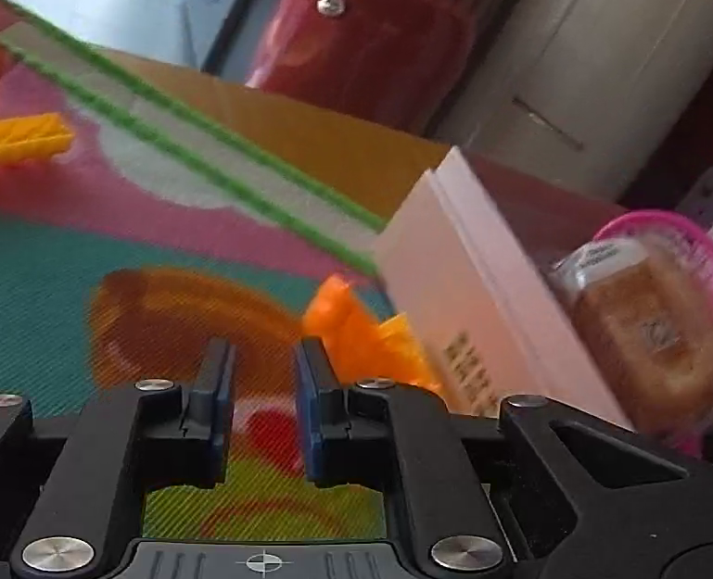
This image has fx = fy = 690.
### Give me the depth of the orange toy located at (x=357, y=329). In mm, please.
Approx. 248mm

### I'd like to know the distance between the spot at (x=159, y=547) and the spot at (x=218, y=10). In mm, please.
Approx. 1607mm

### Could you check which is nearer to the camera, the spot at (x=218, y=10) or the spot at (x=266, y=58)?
The spot at (x=266, y=58)

